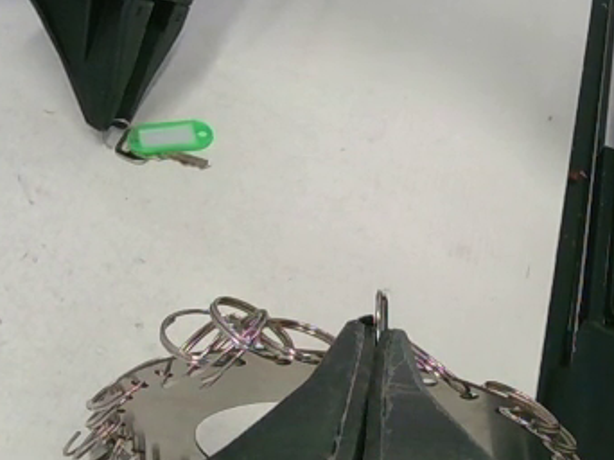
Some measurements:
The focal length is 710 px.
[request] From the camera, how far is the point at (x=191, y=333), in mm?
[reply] 362mm
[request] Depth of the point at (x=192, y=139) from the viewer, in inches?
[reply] 17.1in
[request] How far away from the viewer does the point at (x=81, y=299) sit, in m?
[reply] 0.367m
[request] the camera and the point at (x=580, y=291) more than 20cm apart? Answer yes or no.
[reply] yes
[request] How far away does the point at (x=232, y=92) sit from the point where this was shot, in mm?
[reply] 461mm
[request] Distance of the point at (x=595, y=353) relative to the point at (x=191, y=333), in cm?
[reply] 22.0cm
